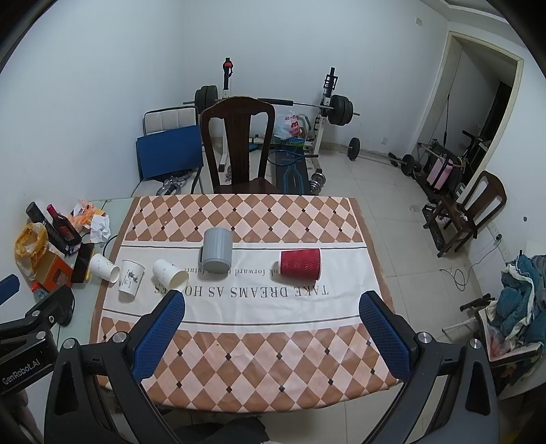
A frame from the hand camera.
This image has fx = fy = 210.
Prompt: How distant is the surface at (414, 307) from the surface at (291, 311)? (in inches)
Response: roughly 51.2 inches

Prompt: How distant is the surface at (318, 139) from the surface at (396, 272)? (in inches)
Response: roughly 61.0 inches

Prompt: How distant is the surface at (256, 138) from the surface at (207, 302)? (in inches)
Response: roughly 83.8 inches

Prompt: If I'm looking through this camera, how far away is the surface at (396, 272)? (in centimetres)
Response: roughly 142.3 centimetres

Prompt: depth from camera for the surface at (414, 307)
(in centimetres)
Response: roughly 123.4 centimetres

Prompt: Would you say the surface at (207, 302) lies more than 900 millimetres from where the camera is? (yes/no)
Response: no

